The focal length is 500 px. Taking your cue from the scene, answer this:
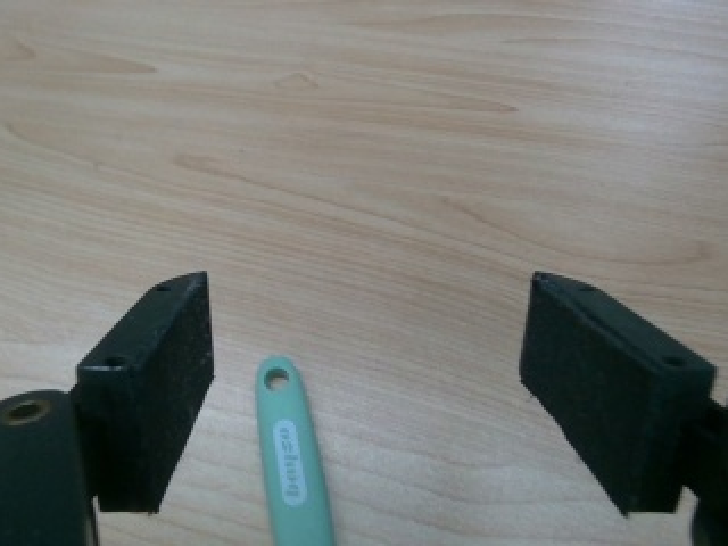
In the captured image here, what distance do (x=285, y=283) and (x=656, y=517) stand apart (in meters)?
0.132

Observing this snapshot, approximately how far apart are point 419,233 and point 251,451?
0.100m

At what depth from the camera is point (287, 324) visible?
174 millimetres

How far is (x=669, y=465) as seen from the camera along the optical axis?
0.243 ft

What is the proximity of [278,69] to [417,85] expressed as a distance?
6.8cm

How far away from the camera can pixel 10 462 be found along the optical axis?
5.1 centimetres

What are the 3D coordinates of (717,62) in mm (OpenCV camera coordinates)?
(163, -98, 241)

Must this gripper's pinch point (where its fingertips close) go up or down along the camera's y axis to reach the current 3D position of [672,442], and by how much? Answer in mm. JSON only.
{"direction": "down", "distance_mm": 18}

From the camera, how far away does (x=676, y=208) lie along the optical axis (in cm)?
20.0

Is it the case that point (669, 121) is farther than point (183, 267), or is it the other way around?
point (669, 121)

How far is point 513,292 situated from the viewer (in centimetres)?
18.1

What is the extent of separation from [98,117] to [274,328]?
14.3 cm

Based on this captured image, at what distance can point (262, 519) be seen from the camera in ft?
0.470

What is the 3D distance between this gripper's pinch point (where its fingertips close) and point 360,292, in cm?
6.8

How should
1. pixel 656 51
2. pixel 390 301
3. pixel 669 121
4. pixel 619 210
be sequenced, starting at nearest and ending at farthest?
pixel 390 301 < pixel 619 210 < pixel 669 121 < pixel 656 51

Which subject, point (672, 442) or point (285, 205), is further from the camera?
point (285, 205)

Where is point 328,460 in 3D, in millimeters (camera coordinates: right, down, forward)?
(-11, 58, 152)

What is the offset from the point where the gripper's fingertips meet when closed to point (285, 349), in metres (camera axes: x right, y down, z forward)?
(-0.028, 0.020, 0.057)

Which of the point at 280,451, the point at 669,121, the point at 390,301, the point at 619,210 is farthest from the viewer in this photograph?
the point at 669,121

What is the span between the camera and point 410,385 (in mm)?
164

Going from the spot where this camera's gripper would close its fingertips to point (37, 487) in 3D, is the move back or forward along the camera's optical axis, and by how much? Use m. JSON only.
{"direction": "back", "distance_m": 0.065}

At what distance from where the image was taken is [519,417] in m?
0.159

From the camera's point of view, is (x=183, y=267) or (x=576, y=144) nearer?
(x=183, y=267)

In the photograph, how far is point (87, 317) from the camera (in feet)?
0.572

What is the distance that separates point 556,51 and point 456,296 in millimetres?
146

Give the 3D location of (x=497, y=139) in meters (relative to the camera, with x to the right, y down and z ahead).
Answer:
(0.057, -0.057, 0.217)

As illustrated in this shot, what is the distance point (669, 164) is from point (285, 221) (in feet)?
0.519
